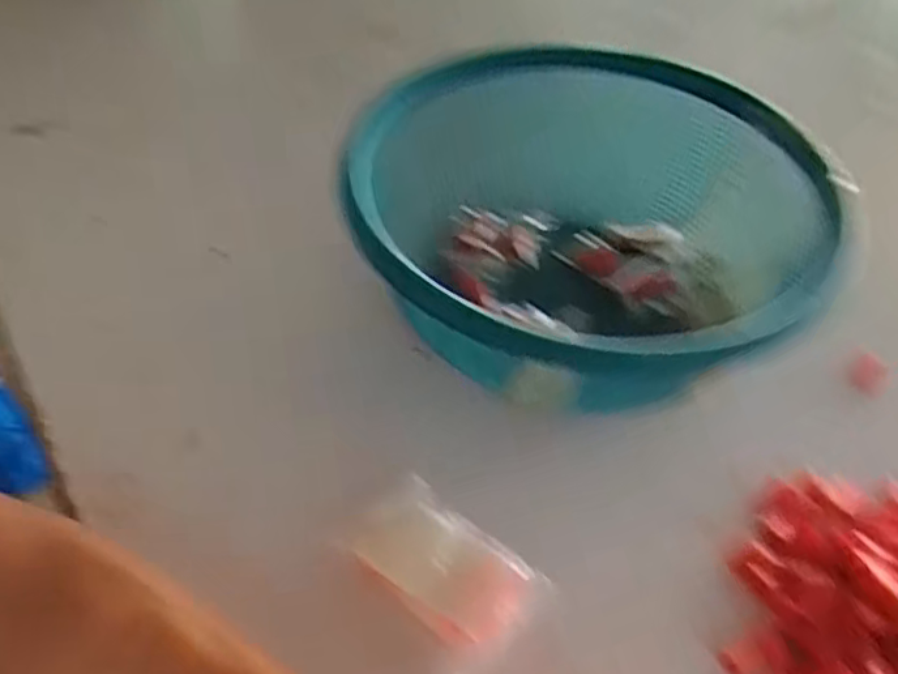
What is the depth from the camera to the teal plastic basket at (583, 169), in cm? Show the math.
Opposite edges: (341, 191), (854, 191)
Physical size parallel to the image plane ≈ 32.6 cm
Size in the image = 854 − 341 = 513 px
Focal length ≈ 740 px
Distance from the camera = focal length × physical size / size in the image = 740 × 32.6 / 513 = 47.0 cm
